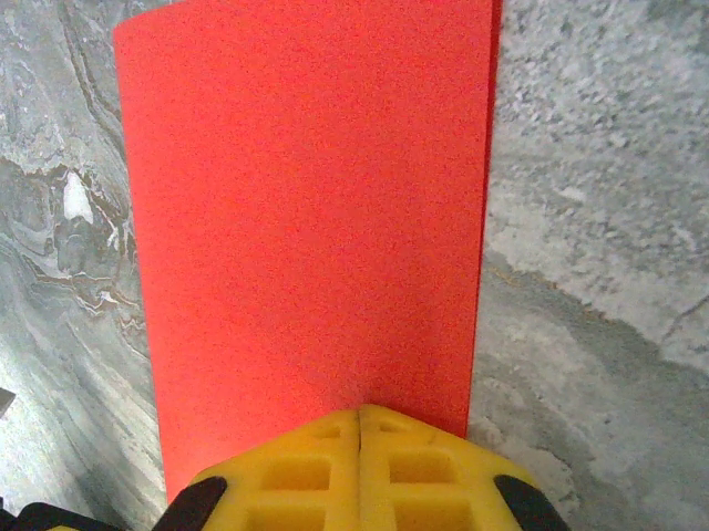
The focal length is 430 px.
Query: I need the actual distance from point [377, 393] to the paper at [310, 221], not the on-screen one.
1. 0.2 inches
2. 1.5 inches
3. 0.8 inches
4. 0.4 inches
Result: 2
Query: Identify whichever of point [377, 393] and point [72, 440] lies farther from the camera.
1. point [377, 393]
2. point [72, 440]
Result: 2
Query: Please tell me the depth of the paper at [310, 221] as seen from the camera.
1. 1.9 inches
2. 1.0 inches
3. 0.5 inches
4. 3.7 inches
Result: 4
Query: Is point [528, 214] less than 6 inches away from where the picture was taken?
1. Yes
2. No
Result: 1
